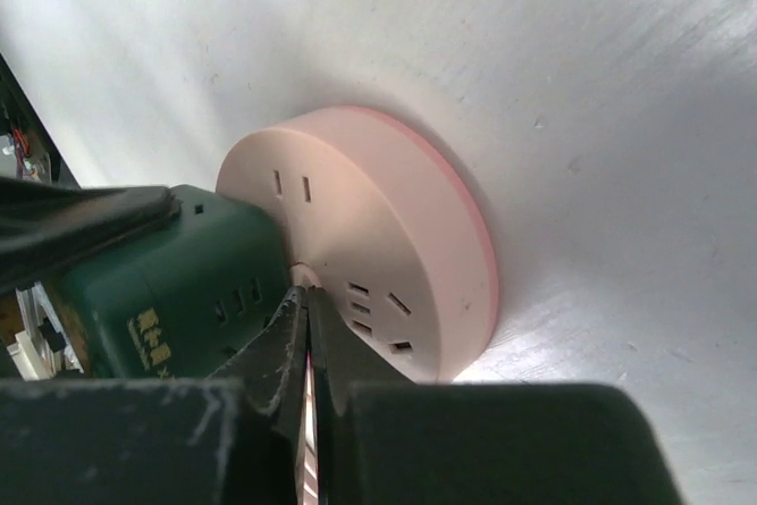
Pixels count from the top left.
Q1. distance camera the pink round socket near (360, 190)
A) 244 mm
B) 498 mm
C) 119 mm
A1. C)

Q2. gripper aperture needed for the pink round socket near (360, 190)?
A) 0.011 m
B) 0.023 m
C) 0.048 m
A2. C)

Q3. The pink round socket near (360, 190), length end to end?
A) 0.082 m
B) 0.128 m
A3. A)

